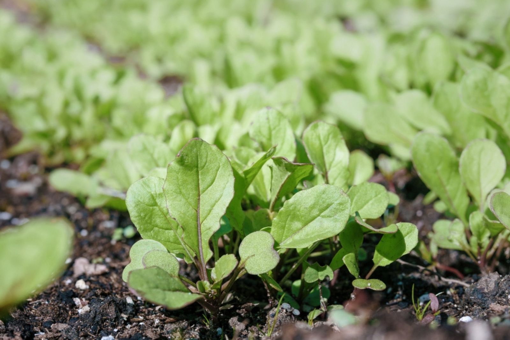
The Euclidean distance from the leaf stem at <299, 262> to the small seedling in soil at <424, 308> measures 2 inches.
